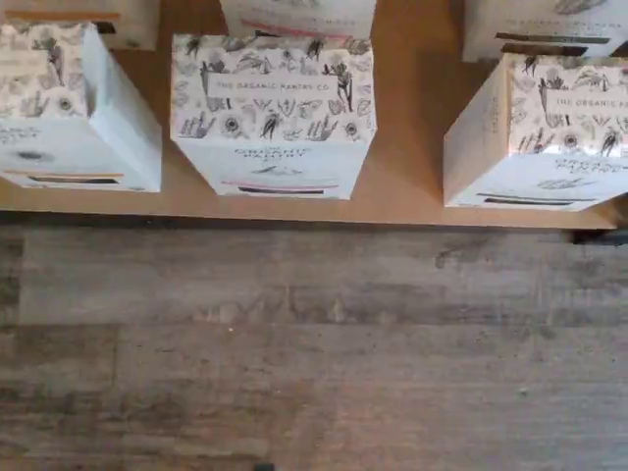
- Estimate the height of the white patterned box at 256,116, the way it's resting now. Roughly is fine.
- 188 mm
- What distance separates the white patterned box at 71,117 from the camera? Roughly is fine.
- 347 mm
